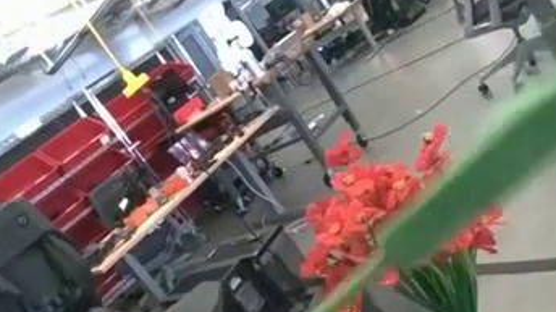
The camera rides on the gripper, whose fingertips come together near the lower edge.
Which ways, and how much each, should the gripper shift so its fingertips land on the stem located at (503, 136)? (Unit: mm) The TCP reaches the stem located at (503, 136) after a tool-frame translation of 40 mm to the right, 33 mm up and 6 mm forward.
